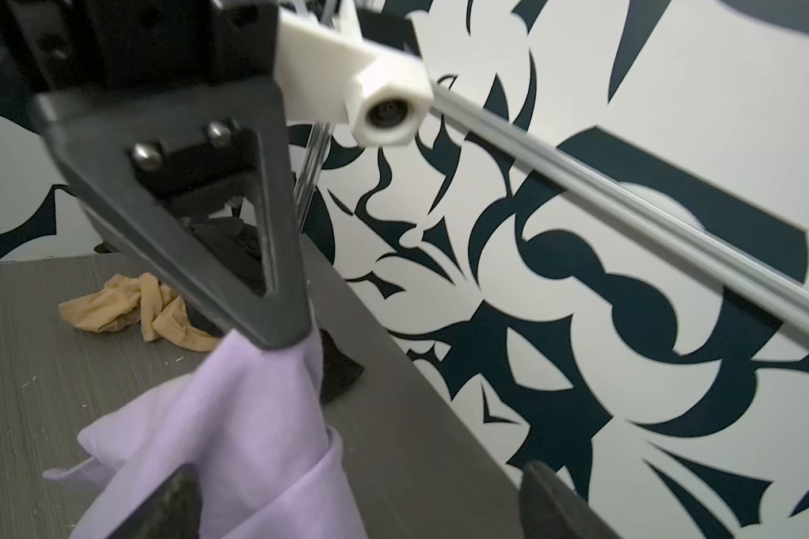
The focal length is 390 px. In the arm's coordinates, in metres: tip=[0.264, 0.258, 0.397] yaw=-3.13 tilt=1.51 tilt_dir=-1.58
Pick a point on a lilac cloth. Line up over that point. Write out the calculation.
Lilac cloth: pixel (233, 419)
Spot straight below the gripper: below the picture
Gap right in the picture ~ -0.034 m
Gap up in the picture ~ 0.025 m
Picture right, in the arm's axes = (cos(yaw), sin(yaw)) = (cos(-3.13), sin(-3.13)) = (-1.000, -0.012)
Picture up, in the arm's axes = (-sin(yaw), cos(yaw)) = (0.012, -1.000)
Move = gap right * picture right + gap up * picture up = -0.034 * (-1.000, -0.012) + 0.025 * (0.012, -1.000) = (0.034, -0.025) m
Target = tip + move = (0.264, 0.258) + (0.034, -0.025) = (0.298, 0.233) m
Length of the move = sqrt(0.034**2 + (-0.025)**2) = 0.042 m
Already lined up (within 0.02 m)? 0.042 >= 0.02, so no
